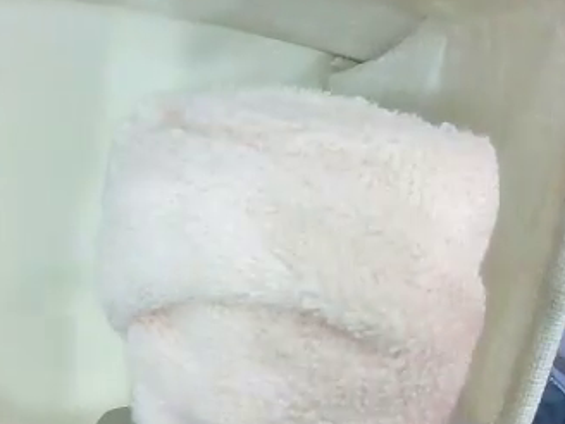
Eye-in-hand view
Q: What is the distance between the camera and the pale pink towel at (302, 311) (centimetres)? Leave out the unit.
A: 9.8
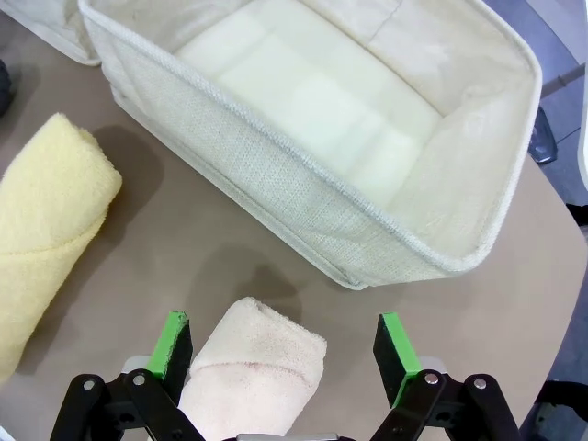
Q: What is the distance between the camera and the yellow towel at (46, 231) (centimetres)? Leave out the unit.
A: 16.5
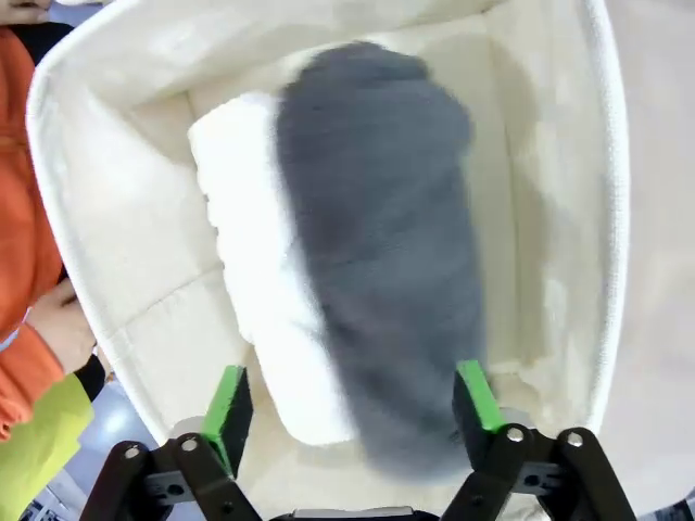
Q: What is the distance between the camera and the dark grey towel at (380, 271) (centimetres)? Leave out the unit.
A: 19.1
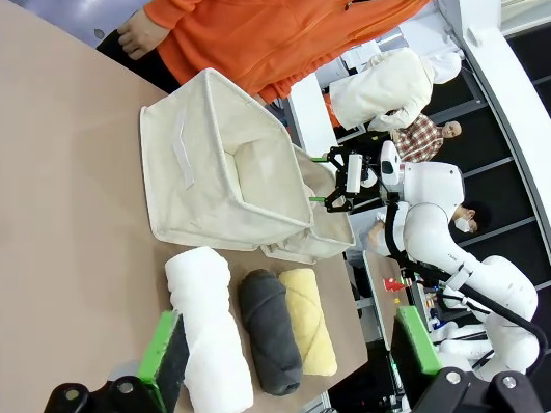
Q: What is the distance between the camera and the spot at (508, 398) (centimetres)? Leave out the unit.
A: 8.0
